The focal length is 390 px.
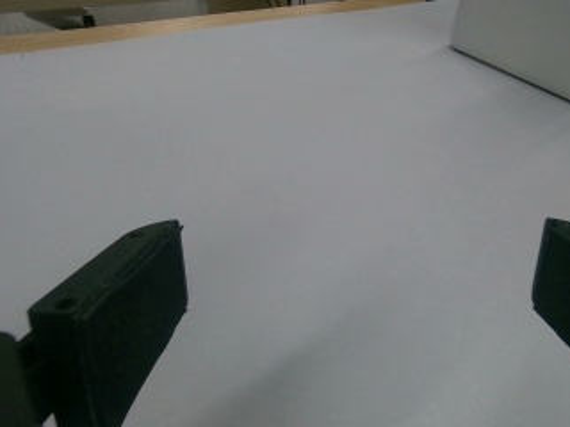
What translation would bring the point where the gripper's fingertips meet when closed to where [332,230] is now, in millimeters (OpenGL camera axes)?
(5, -1, -87)

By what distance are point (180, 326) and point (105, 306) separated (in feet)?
0.31

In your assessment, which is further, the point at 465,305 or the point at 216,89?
the point at 216,89

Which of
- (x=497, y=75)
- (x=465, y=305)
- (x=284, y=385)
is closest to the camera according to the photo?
(x=284, y=385)

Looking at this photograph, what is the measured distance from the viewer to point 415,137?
10.77 inches

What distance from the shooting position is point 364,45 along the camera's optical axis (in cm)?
40.0

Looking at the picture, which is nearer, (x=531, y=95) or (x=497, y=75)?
(x=531, y=95)

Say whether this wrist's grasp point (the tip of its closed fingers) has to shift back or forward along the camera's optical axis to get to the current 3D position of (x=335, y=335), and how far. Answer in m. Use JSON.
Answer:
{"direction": "forward", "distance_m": 0.044}

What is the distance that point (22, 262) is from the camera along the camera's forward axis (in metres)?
0.17

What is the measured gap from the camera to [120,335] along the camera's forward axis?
0.07m

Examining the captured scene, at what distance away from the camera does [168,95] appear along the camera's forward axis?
0.946 ft

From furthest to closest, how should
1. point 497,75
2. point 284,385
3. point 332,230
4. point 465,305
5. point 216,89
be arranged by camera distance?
point 497,75 → point 216,89 → point 332,230 → point 465,305 → point 284,385

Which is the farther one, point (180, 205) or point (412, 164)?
point (412, 164)

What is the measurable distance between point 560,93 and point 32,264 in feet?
1.40

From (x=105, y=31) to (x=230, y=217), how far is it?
32.5 centimetres

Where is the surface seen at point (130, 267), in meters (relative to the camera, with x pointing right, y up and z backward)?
(-0.028, -0.010, -0.073)

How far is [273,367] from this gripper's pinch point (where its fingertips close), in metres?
0.06

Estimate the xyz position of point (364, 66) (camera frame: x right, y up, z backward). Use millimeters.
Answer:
(75, 139, -358)

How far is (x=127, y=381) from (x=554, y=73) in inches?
16.55

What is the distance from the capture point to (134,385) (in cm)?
7.3

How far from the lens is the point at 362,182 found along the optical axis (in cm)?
23.1

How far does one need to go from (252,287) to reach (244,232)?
34 mm

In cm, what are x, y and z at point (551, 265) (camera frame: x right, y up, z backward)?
(6.2, -1.2, -8.4)

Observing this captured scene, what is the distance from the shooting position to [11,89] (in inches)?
10.91

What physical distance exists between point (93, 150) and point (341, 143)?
0.15 metres

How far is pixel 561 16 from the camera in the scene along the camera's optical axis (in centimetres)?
31.7

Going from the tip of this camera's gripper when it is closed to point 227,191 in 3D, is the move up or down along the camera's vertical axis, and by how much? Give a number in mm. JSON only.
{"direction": "up", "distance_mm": 20}
